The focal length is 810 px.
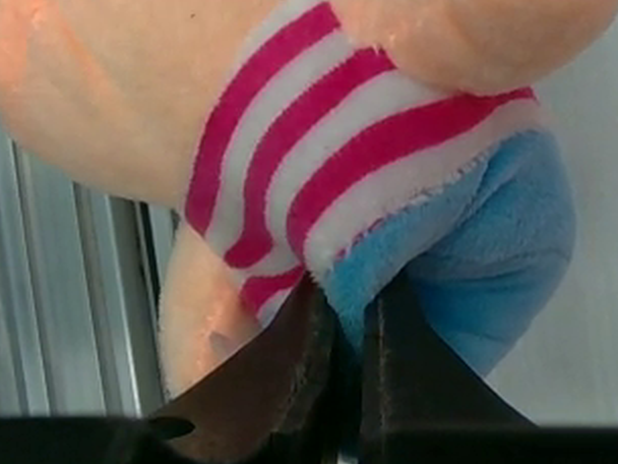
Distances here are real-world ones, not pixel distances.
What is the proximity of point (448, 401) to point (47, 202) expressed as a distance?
1.014 feet

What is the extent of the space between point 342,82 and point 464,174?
0.92 inches

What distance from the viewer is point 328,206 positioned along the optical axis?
0.121m

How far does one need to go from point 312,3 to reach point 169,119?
0.032m

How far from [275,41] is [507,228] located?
50 mm

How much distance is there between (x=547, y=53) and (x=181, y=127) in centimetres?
6.4

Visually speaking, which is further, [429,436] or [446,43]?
[446,43]

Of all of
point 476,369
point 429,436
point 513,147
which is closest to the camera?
point 429,436

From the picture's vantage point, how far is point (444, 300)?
13.9 cm

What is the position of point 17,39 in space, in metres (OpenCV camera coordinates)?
(-0.050, -0.033, 0.142)

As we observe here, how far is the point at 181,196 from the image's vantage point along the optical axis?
15.1 cm

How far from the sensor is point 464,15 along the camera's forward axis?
0.105 m

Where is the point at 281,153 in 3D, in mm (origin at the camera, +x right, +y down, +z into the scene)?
(-4, -12, 126)

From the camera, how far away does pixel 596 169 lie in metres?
0.263

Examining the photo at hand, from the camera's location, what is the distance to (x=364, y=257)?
120 millimetres

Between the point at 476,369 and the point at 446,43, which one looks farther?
the point at 476,369

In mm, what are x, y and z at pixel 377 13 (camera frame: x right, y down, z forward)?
(10, -33, 117)

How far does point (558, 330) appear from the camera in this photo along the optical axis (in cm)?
27.3

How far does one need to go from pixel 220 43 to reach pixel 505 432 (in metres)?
0.106

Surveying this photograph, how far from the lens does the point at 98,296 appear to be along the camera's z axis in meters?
0.356

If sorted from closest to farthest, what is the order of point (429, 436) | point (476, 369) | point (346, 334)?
point (429, 436) < point (346, 334) < point (476, 369)

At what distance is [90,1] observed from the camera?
0.132 metres
